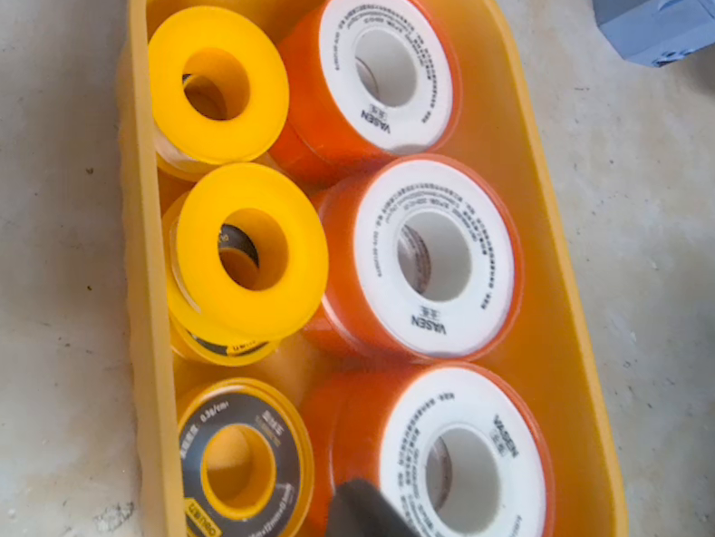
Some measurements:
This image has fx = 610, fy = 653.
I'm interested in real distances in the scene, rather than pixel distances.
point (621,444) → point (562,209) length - 0.108 m
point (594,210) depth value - 0.389 m
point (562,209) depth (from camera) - 0.377 m
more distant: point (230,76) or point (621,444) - Point (621,444)
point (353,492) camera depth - 0.099 m
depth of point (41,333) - 0.208 m
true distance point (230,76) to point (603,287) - 0.240 m
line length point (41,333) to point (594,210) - 0.301 m
